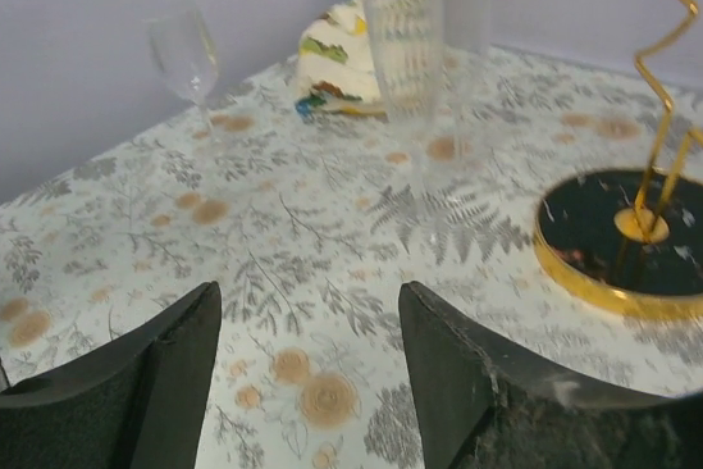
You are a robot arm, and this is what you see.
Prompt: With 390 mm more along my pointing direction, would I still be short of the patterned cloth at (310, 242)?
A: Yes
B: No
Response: B

